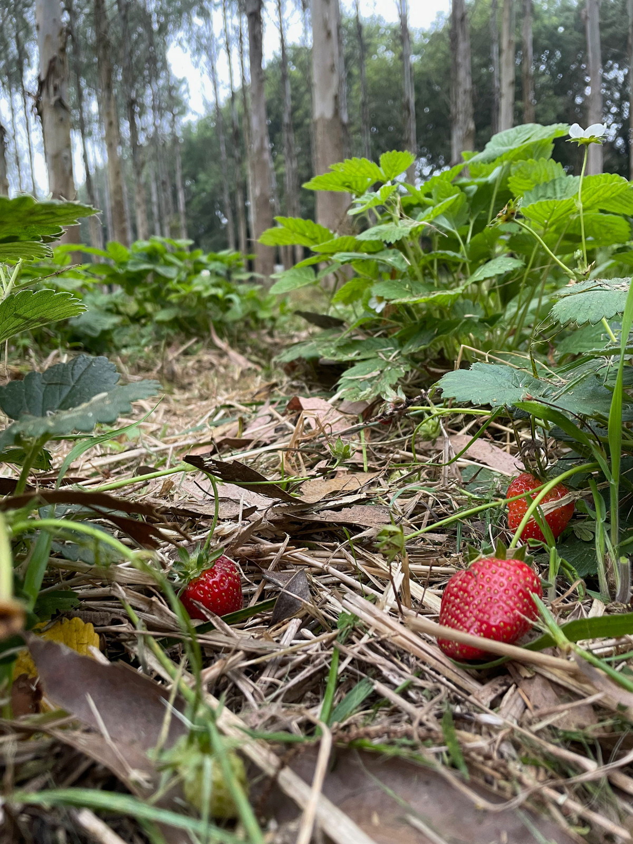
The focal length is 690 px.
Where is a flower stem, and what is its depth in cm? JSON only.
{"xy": [580, 204], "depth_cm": 33.1}
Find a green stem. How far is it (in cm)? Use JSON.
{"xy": [498, 502], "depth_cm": 26.9}
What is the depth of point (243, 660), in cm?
23.3
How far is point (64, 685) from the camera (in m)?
0.209
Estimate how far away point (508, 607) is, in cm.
22.4
